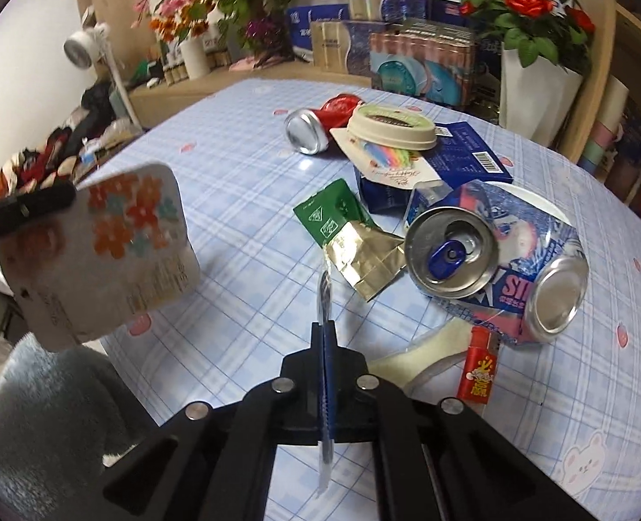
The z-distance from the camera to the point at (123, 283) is 160 mm.
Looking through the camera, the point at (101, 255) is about 145 mm away.
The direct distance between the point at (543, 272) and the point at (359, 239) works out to 130 mm.
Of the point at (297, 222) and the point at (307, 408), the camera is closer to the point at (307, 408).
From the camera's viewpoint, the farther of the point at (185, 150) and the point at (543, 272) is the point at (185, 150).
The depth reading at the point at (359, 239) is 200 mm.
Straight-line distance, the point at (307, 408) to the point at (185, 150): 411 mm.
